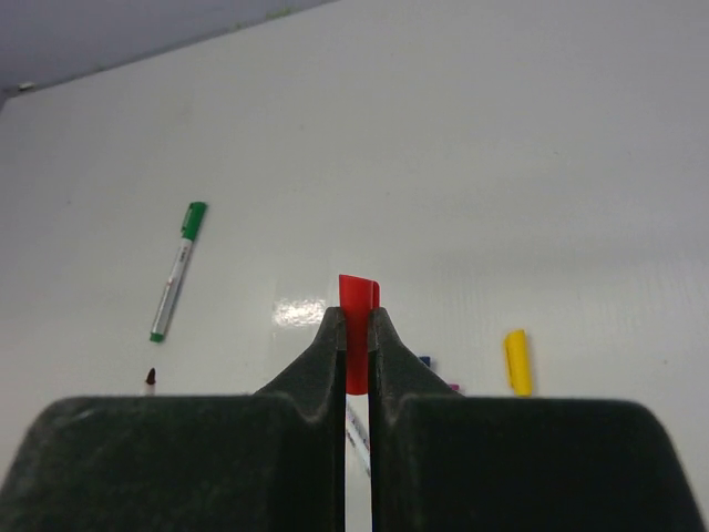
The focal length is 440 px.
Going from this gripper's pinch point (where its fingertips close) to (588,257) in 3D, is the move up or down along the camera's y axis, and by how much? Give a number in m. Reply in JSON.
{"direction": "up", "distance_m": 0.025}

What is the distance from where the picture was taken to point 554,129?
334 millimetres

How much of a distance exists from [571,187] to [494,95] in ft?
0.358

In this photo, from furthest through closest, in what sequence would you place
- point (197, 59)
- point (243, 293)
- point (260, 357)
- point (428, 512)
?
point (197, 59) → point (243, 293) → point (260, 357) → point (428, 512)

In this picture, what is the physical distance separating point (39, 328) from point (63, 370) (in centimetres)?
7.0

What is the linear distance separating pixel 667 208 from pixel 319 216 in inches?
10.16

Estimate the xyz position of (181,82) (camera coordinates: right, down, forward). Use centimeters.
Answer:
(-22.1, -23.1, 52.7)

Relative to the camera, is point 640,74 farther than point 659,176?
Yes

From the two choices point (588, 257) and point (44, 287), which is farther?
point (44, 287)

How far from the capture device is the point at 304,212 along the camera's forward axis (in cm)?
38.8

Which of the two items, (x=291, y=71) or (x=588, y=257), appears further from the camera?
(x=291, y=71)

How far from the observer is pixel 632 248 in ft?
0.931

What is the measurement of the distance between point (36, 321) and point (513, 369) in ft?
1.563

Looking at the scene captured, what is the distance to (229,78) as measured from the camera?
498 mm

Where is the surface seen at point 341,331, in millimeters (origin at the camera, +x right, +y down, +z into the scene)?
(-5, 16, 118)

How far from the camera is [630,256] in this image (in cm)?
28.2

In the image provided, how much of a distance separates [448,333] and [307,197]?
0.583 feet

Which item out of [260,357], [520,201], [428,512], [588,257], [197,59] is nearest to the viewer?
[428,512]

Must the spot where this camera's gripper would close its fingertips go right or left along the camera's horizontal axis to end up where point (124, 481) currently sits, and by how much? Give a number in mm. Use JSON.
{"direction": "left", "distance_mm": 16}

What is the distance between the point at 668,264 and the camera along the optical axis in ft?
0.895

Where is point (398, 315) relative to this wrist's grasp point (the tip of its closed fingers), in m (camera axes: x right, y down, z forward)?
(0.028, 0.016, 0.172)

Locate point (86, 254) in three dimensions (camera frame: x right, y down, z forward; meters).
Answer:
(-0.298, -0.019, 0.467)

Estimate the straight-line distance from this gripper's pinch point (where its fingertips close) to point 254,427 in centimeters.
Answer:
11.6

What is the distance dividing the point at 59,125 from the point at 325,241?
473mm

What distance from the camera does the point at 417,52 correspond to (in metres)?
0.413

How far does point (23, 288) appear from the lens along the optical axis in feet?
1.577

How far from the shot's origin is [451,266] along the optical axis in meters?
0.322
